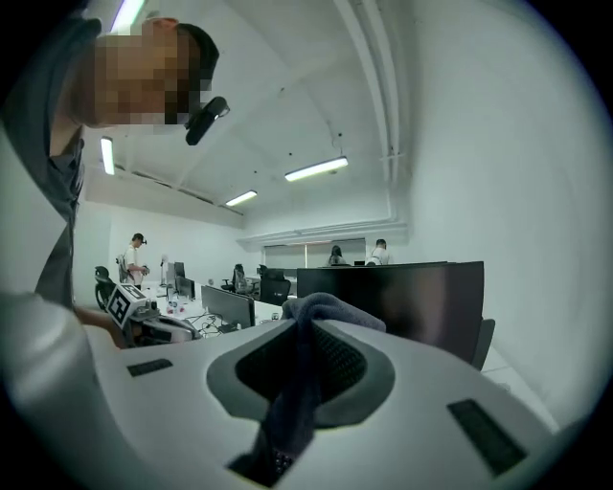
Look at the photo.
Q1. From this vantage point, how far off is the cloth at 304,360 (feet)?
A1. 0.3

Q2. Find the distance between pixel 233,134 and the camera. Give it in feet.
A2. 6.5

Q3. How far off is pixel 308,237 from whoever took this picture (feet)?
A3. 12.7

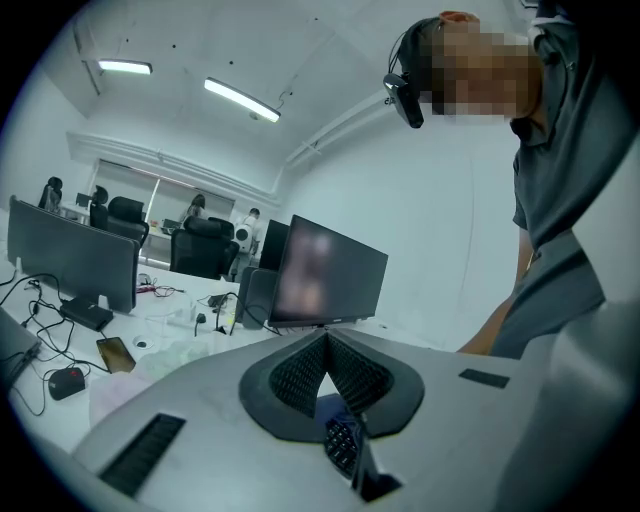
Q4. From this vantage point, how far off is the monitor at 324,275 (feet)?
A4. 1.8

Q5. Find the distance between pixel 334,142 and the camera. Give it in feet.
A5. 7.9

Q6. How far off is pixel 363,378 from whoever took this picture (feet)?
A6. 0.2

